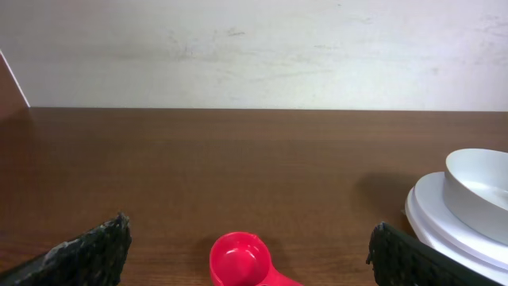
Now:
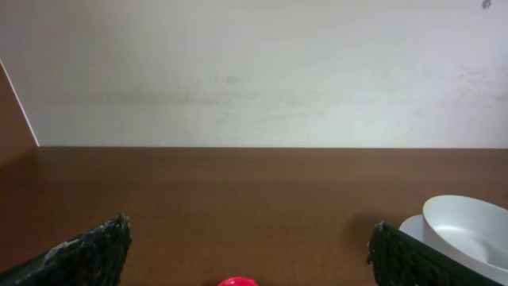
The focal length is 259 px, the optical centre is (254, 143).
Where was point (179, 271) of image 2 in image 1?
[177, 226]
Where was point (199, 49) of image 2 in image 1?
out of view
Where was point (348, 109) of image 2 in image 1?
[359, 66]
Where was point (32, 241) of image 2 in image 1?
[20, 197]
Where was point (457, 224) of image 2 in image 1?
[481, 179]
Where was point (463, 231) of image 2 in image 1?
[490, 188]
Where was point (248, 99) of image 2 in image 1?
[251, 55]
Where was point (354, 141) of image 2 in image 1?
[364, 102]
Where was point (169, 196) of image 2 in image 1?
[167, 155]
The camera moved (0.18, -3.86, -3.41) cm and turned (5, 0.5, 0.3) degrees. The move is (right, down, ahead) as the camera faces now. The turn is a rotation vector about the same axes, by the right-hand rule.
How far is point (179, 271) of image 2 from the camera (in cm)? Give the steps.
Match in image 1: (177, 226)
Lens distortion: small
Without the rotation = (177, 226) rotated by (-5, -0.5, -0.3) degrees = (172, 252)
Disparity in y = 252 − 271 = -19 px
Pixels from centre = 252 − 143 = 109 px
Depth = (focal length × move down − pixels from centre × move ahead) ÷ disparity = (259 × (-3.86) − 109 × (-3.41)) ÷ (-19) = (-999.74 − (-371.69)) ÷ (-19) = -628.05 ÷ (-19) = 33.1 cm
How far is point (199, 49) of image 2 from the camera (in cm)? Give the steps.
Match in image 1: out of view, so can't triangulate
Depth ≈ 57.3 cm
